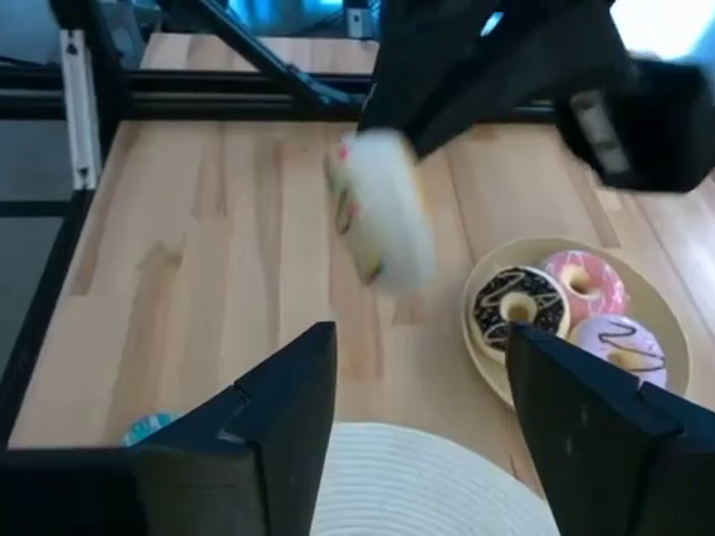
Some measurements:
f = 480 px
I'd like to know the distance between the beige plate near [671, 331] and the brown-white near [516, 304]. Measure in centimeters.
14.4
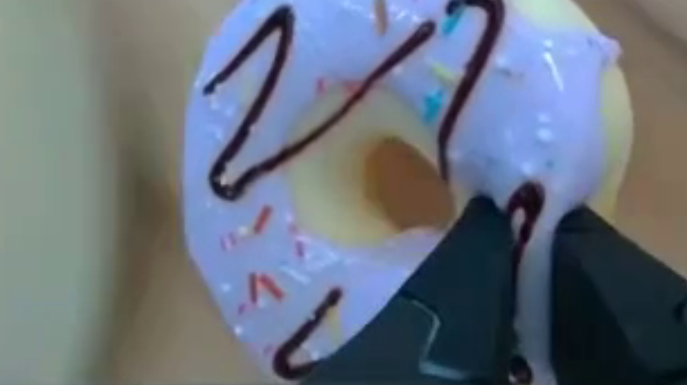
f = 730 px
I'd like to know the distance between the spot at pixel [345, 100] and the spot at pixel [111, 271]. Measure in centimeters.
10.8
